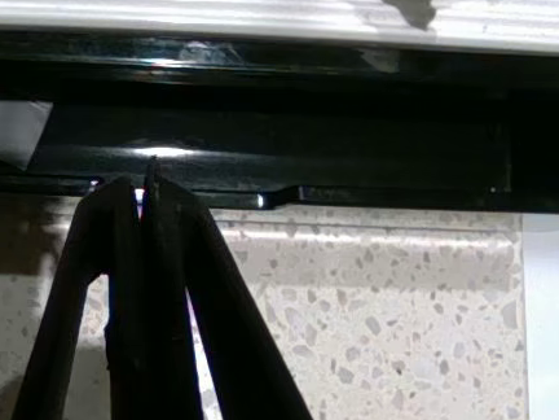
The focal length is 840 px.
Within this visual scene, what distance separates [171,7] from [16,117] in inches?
2.46

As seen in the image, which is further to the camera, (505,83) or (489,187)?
(489,187)

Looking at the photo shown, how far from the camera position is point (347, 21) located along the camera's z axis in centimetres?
19.9

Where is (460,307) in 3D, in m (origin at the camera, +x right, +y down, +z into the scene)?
(0.052, 0.030, 0.270)

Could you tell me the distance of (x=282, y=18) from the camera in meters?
0.195

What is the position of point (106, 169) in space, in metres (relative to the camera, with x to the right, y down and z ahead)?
(-0.048, -0.012, 0.230)

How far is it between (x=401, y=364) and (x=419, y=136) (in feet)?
0.219

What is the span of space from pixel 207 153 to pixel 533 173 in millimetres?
88

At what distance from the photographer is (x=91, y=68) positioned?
0.610 ft

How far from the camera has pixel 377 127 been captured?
0.252 m

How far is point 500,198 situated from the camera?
21.4cm

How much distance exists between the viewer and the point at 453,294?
0.270m

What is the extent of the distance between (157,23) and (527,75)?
0.085 m

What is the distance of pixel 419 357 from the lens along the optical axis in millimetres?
264

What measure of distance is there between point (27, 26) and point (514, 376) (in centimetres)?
17.8

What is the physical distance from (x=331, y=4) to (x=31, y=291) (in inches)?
4.47

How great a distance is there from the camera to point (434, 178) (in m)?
0.256

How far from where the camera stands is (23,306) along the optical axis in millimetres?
235

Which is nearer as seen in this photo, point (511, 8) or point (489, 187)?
point (511, 8)

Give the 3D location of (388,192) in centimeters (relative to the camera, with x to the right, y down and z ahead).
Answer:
(2.4, -0.4, 20.6)
